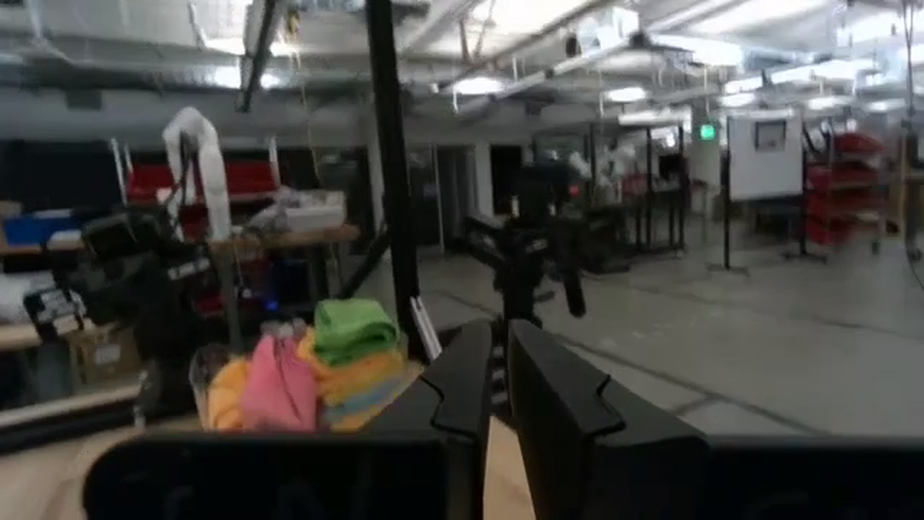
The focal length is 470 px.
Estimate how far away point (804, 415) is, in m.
2.350
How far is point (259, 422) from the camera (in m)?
0.525
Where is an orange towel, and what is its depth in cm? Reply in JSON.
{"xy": [225, 389], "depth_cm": 56.5}
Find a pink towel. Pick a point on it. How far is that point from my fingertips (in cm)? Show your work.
Where the fingertips would meet: pixel (509, 346), depth ≈ 11.0 cm
Pink towel: pixel (280, 392), depth ≈ 55.4 cm
Ahead = object depth − fingertip depth = 55.4 − 11.0 = 44.4 cm
Right of the fingertips ≈ -23.0 cm
Down from the fingertips ≈ 13.3 cm
Straight-line distance = √(ahead² + right² + down²) = √(44.4² + (-23.0)² + 13.3²) = 51.7 cm
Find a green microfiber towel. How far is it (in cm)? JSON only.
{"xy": [354, 327], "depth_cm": 57.3}
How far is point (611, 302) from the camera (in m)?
4.639
